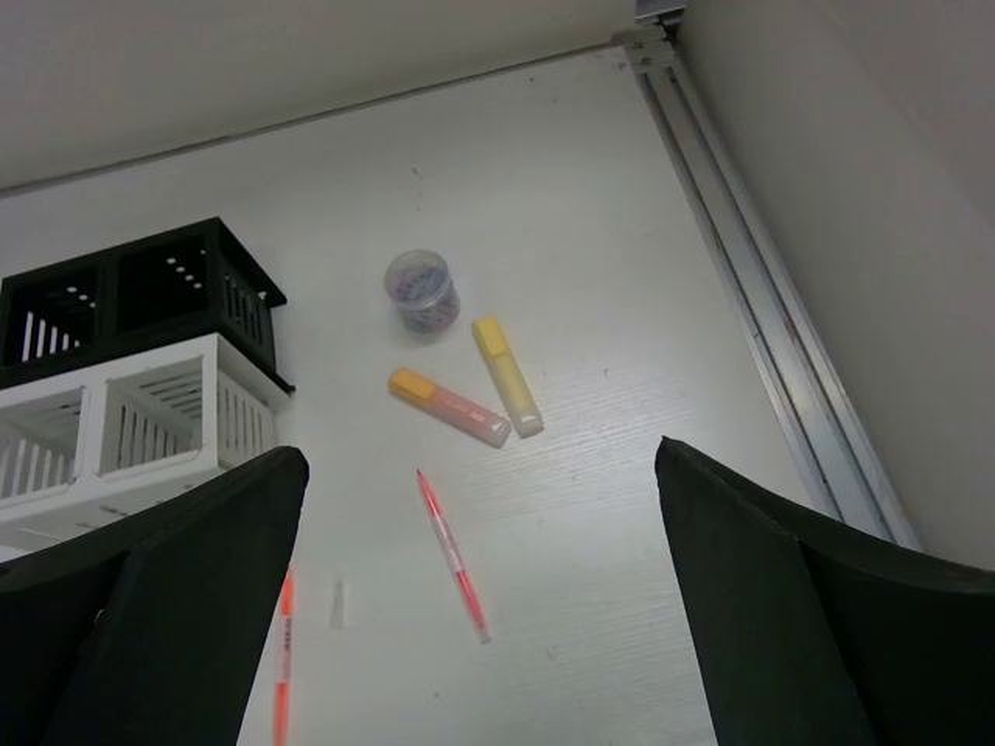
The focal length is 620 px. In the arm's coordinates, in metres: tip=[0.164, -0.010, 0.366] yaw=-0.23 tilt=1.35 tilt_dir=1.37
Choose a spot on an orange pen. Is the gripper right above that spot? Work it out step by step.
Orange pen: at (282, 700)
Where the gripper would land: (560, 613)
Gap right in the picture ≈ -0.212 m
Gap up in the picture ≈ -0.059 m
Picture right, in the arm's axes = (cos(yaw), sin(yaw)) = (cos(-0.23), sin(-0.23)) = (0.974, -0.228)
Picture up, in the arm's axes = (-sin(yaw), cos(yaw)) = (0.228, 0.974)
Move = gap right × picture right + gap up × picture up = -0.212 × (0.974, -0.228) + (-0.059) × (0.228, 0.974) = (-0.220, -0.009) m
New position = tip + move = (0.164, -0.010) + (-0.220, -0.009) = (-0.056, -0.019) m
Length of the move = √((-0.220)² + (-0.009)²) = 0.220 m
Lined up (within 0.02 m)? 0.220 ≥ 0.02, so no
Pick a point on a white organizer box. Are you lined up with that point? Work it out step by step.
White organizer box: at (104, 442)
Where the gripper would land: (560, 613)
Gap right in the picture ≈ -0.305 m
Gap up in the picture ≈ 0.103 m
Picture right, in the arm's axes = (cos(yaw), sin(yaw)) = (cos(-0.23), sin(-0.23)) = (0.974, -0.228)
Picture up, in the arm's axes = (-sin(yaw), cos(yaw)) = (0.228, 0.974)
Move = gap right × picture right + gap up × picture up = -0.305 × (0.974, -0.228) + 0.103 × (0.228, 0.974) = (-0.274, 0.170) m
New position = tip + move = (0.164, -0.010) + (-0.274, 0.170) = (-0.110, 0.160) m
Length of the move = √((-0.274)² + 0.170²) = 0.322 m
Lined up (within 0.02 m)? 0.322 ≥ 0.02, so no
